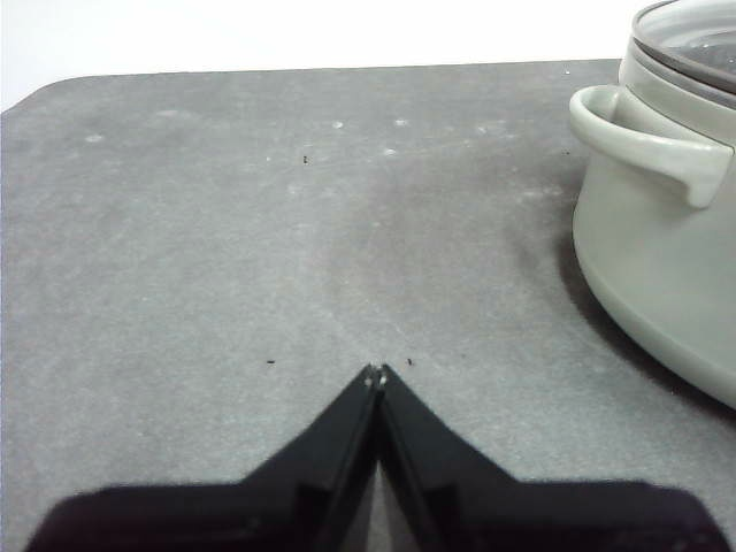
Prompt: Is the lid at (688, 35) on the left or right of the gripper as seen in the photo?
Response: Right

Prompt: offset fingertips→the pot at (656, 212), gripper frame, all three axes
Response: 12 cm right, 2 cm up, 10 cm forward

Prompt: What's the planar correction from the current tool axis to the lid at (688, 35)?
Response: 17 cm right, 10 cm up

